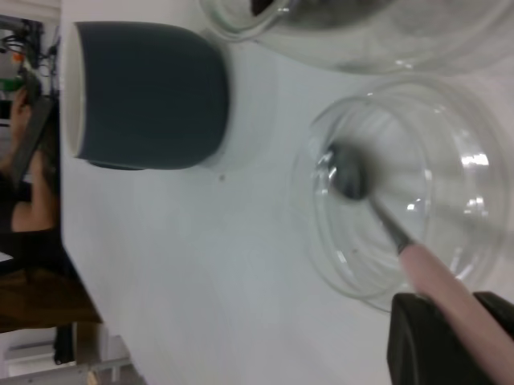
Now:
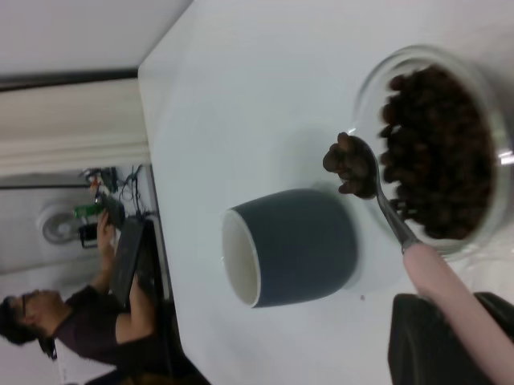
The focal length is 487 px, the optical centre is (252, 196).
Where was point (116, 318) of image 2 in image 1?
[15, 205]
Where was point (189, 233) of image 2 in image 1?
hidden
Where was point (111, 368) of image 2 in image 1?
[5, 256]
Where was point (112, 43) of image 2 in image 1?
out of view
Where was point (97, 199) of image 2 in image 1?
[19, 75]
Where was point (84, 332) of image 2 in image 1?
out of view
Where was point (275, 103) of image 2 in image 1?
out of view
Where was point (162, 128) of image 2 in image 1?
out of view
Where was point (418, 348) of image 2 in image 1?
on the gripper
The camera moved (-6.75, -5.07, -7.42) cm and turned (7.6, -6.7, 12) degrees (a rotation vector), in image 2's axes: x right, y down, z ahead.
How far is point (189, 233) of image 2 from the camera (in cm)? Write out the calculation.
Match in image 1: hidden, so can't triangulate
Estimated depth ~ 82.8 cm
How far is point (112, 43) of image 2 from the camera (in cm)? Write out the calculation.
Match in image 1: out of view, so can't triangulate
Estimated depth ~ 81.2 cm
